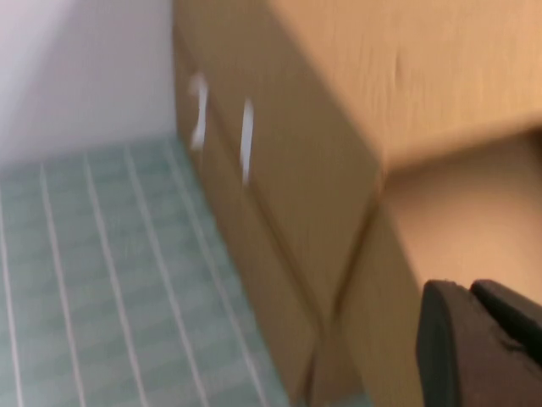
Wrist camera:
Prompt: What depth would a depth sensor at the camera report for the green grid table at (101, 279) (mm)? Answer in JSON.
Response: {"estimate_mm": 503}

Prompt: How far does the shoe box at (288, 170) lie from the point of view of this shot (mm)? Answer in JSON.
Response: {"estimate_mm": 328}

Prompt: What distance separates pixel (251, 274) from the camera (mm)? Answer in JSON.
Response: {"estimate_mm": 457}

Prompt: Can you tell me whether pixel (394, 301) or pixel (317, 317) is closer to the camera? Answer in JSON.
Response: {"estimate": "pixel (394, 301)"}

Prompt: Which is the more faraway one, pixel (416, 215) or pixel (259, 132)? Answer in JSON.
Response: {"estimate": "pixel (259, 132)"}

